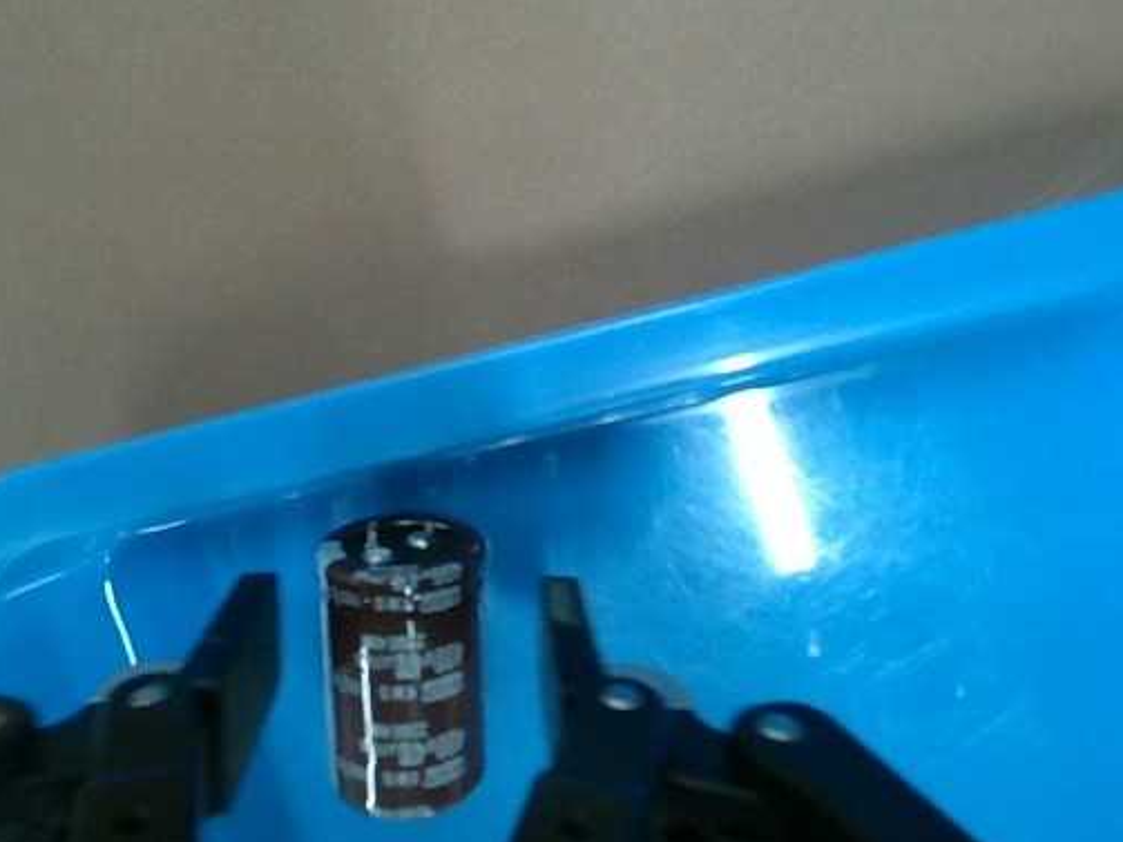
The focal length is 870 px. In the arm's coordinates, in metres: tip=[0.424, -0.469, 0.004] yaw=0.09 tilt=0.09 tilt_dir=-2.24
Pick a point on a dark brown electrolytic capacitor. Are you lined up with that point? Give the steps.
Dark brown electrolytic capacitor: pixel (400, 668)
Spot straight below the gripper: (406, 653)
Error right in the picture: about 0.003 m
Error up in the picture: about 0.013 m
Picture right, in the arm's axes = (cos(yaw), sin(yaw)) = (cos(0.09), sin(0.09)) = (0.996, 0.090)
Picture up, in the arm's axes = (-sin(yaw), cos(yaw)) = (-0.090, 0.996)
Move = error right * picture right + error up * picture up = 0.003 * (0.996, 0.090) + 0.013 * (-0.090, 0.996) = (0.002, 0.013) m
Target = tip + move = (0.424, -0.469) + (0.002, 0.013) = (0.426, -0.456) m
Length of the move = sqrt(0.002^2 + 0.013^2) = 0.013 m
Lined up (within 0.02 m)? 0.013 < 0.02, so yes
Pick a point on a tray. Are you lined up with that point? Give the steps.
Tray: pixel (900, 519)
Spot straight below the gripper: (406, 653)
Error right in the picture: about 0.091 m
Error up in the picture: about 0.026 m
Picture right, in the arm's axes = (cos(yaw), sin(yaw)) = (cos(0.09), sin(0.09)) = (0.996, 0.090)
Picture up, in the arm's axes = (-sin(yaw), cos(yaw)) = (-0.090, 0.996)
Move = error right * picture right + error up * picture up = 0.091 * (0.996, 0.090) + 0.026 * (-0.090, 0.996) = (0.088, 0.034) m
Target = tip + move = (0.424, -0.469) + (0.088, 0.034) = (0.512, -0.435) m
Length of the move = sqrt(0.088^2 + 0.034^2) = 0.094 m
Lined up (within 0.02 m)? 0.094 >= 0.02, so no
